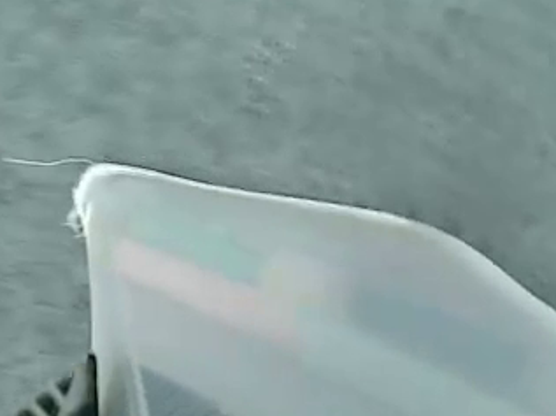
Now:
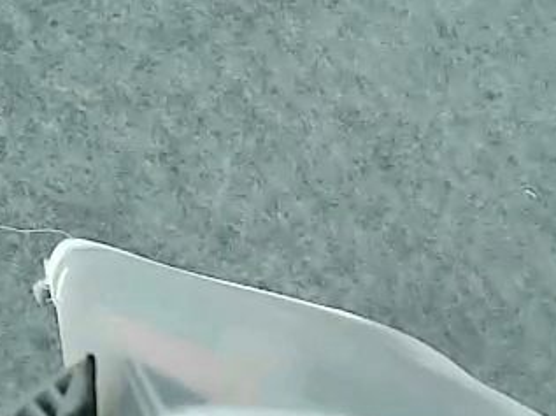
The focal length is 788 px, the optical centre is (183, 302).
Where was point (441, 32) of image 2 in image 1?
out of view
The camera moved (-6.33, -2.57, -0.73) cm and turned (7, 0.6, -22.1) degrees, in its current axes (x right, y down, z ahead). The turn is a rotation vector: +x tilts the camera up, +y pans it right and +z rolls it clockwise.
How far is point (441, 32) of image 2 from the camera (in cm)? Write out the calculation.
Match in image 1: out of view, so can't triangulate
Depth ≈ 36.9 cm
